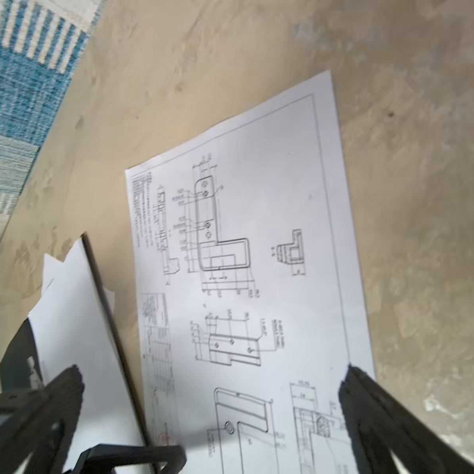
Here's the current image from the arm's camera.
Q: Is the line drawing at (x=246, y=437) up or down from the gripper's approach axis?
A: Down
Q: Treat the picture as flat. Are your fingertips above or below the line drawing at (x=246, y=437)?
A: Above
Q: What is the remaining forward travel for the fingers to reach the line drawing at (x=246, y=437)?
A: 52mm
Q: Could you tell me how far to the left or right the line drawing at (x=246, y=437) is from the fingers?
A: Right by 27mm
